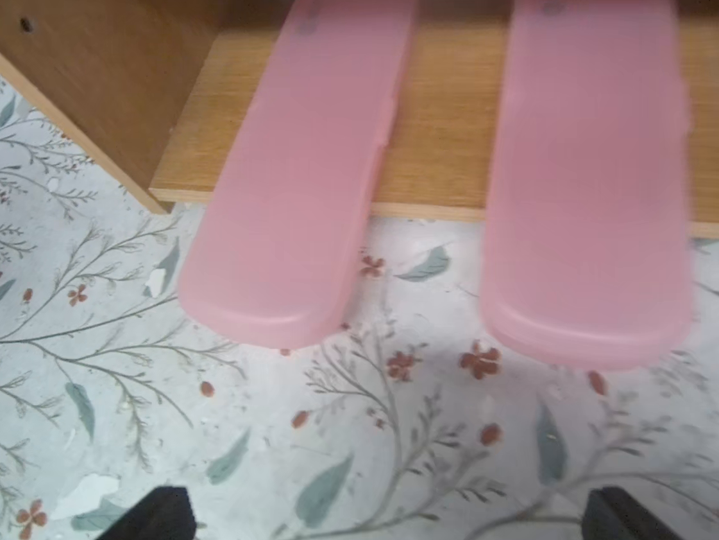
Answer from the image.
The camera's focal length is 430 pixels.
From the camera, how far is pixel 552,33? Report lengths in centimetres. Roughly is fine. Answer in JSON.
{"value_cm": 21}
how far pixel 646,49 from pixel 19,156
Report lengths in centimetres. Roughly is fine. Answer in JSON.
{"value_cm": 40}
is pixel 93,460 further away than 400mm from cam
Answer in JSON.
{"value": false}
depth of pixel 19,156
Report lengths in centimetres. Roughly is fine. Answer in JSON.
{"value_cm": 33}
